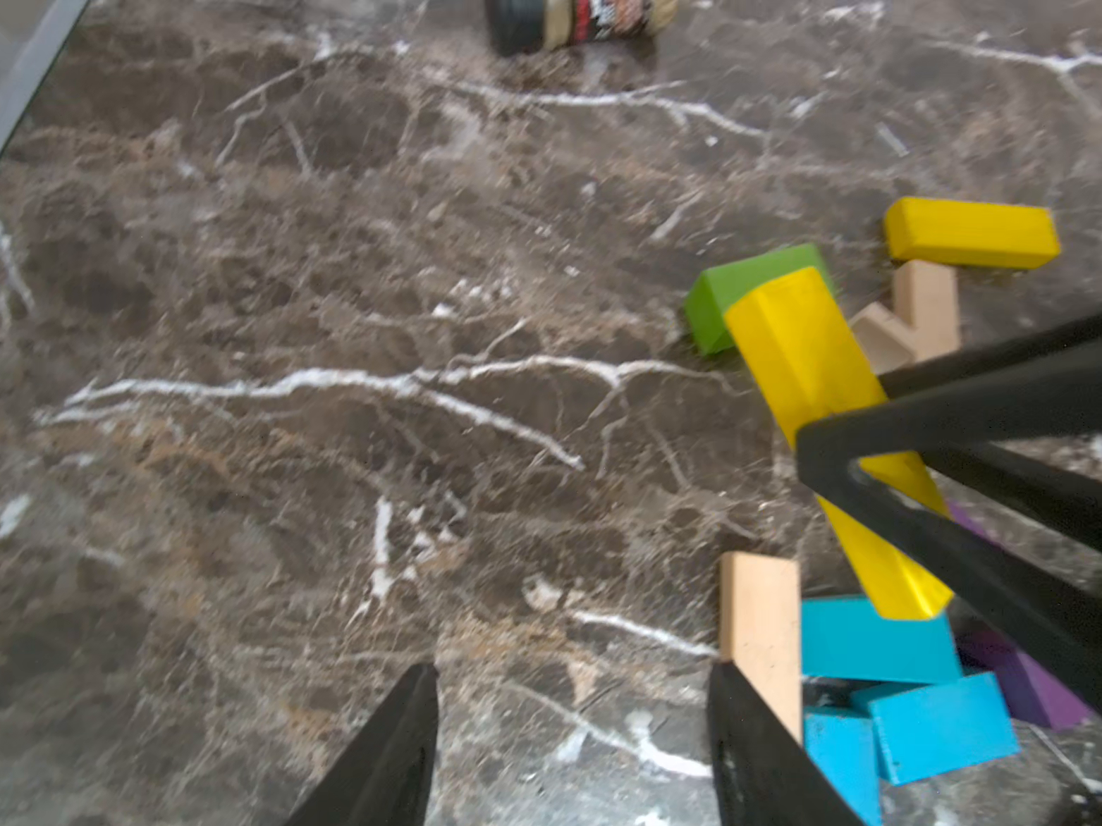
> To drag a cursor across this photo from the green block @ x=725, y=283 to the yellow bar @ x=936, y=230, which way would you move the mouse, left or right?
A) right B) left
A) right
> Would it be false to say the yellow bar is to the left of the green block @ x=725, y=283 from the camera's view?
A) yes B) no
A) yes
